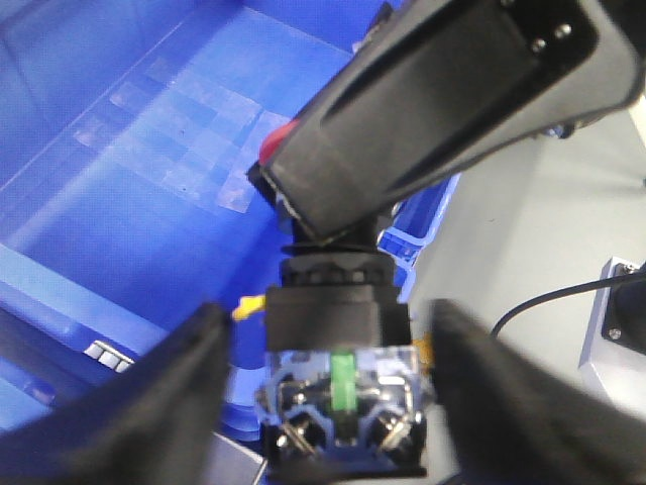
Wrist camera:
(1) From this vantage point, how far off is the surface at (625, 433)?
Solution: 6.6 cm
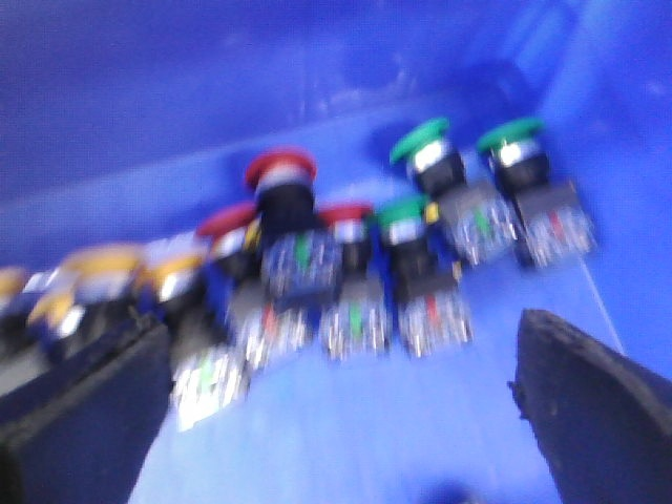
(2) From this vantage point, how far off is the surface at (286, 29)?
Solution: 21.6 cm
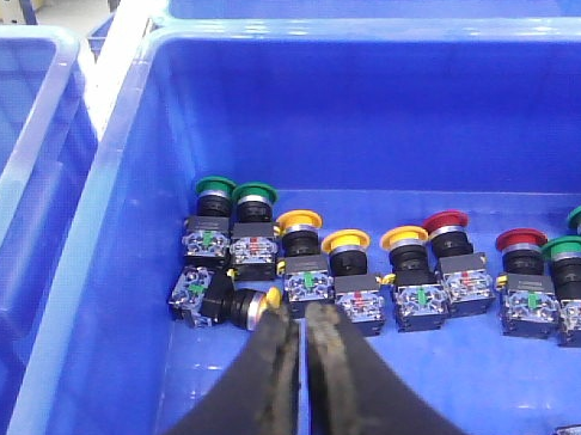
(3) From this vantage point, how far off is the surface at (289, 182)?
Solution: 51.2 cm
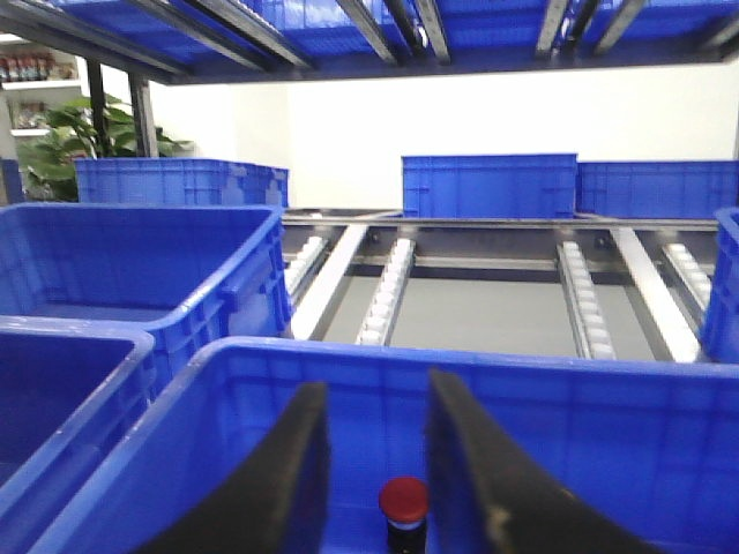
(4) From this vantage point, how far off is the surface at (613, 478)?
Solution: 43.8 cm
